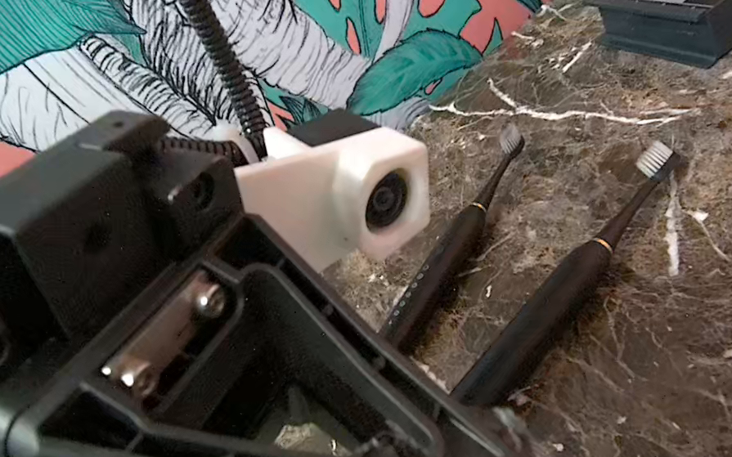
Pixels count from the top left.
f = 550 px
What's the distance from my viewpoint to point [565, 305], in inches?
Close to 11.8 inches.
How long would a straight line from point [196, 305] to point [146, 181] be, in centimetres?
They're about 2.6 centimetres apart.
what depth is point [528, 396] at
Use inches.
I'd estimate 11.5 inches.
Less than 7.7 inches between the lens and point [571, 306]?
No.
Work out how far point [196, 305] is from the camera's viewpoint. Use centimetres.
Maybe 11.5 centimetres.
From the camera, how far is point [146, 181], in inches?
Its depth is about 4.5 inches.
